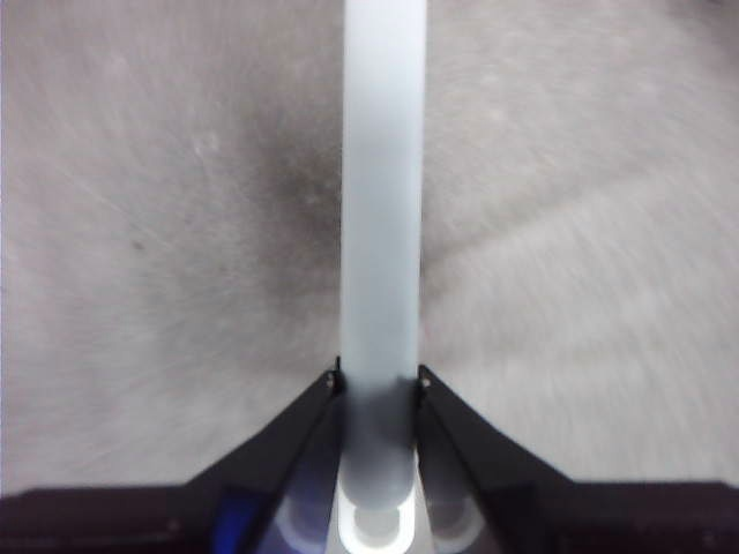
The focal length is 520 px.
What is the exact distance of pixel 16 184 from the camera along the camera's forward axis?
282 millimetres

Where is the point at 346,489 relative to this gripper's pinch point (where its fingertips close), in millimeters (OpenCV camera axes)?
(-7, 22, -12)

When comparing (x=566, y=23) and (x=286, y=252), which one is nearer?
(x=286, y=252)

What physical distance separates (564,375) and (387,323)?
0.585 ft

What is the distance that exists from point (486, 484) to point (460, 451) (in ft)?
0.03

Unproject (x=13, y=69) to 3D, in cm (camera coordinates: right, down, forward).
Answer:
(-20.8, -11.9, 29.8)

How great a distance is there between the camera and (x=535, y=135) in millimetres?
292

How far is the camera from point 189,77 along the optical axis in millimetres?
298

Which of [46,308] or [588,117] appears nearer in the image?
[46,308]

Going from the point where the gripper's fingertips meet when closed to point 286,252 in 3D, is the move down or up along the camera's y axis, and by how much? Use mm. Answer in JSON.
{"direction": "up", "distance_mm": 40}

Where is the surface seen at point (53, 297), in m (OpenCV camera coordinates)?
(-0.165, 0.010, 0.268)

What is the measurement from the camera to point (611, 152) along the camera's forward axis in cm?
29.0

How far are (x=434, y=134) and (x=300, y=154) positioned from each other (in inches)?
2.95

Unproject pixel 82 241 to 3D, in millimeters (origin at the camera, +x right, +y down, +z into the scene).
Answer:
(-155, -19, 275)

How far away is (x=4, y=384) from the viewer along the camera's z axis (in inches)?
10.14

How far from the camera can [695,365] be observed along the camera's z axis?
266 millimetres

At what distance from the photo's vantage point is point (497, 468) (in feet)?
0.27

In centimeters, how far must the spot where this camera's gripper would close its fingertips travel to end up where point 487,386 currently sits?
14.2

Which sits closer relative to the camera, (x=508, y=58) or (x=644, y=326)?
(x=644, y=326)

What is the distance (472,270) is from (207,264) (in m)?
0.14

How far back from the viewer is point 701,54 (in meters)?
0.30

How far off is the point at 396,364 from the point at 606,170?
224 mm

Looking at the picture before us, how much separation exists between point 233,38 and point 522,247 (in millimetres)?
203

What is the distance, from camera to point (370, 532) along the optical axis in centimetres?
12.2

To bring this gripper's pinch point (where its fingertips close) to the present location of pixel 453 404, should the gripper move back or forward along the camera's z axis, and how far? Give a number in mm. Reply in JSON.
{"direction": "back", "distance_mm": 26}
